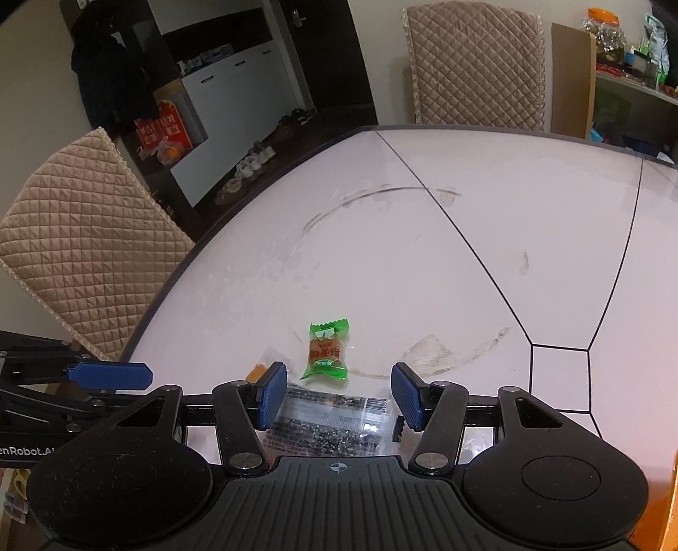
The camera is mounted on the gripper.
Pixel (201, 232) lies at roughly 1828 millimetres from the camera.
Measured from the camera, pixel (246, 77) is 2002 millimetres away.
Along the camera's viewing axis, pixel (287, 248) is 305 millimetres out.
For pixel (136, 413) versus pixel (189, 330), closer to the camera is pixel (136, 413).
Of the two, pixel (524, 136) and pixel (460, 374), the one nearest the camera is pixel (460, 374).
